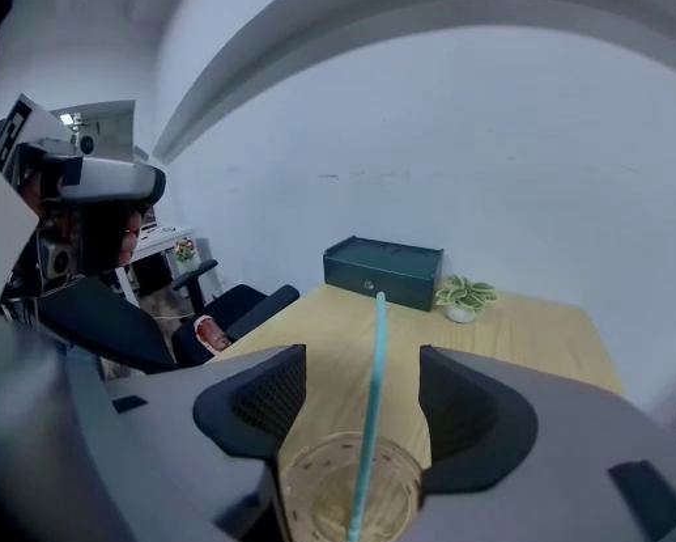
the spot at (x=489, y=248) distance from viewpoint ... 34.9 centimetres
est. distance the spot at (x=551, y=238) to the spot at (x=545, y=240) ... 1.2 centimetres
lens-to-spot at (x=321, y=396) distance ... 23.4 centimetres
